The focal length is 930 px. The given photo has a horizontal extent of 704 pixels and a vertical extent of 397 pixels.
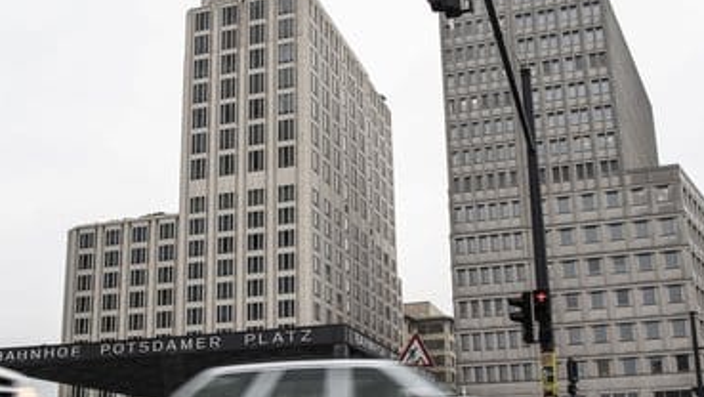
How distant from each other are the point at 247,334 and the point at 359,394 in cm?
3759

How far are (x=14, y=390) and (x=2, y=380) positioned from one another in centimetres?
16

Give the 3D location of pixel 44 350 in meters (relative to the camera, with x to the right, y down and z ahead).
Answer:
(-16.94, 8.35, 50.38)

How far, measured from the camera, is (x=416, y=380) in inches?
406

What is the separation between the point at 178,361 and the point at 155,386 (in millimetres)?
10484

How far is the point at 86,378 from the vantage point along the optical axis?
57.3 m

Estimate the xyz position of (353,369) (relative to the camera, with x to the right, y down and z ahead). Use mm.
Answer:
(21, 1938, 10532)

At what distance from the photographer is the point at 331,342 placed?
45.2m

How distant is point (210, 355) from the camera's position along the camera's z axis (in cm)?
4926

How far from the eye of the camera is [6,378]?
6.82 metres

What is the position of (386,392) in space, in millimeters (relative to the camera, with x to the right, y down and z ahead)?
(377, 2131, 10219)

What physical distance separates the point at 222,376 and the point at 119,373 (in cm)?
4685

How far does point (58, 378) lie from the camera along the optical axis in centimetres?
5646

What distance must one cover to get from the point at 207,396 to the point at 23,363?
43.9 metres

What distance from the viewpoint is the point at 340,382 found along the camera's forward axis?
10.4 metres

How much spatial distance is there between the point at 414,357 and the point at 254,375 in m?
7.18

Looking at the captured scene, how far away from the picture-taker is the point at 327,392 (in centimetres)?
1040

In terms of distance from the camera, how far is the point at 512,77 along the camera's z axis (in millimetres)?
15990
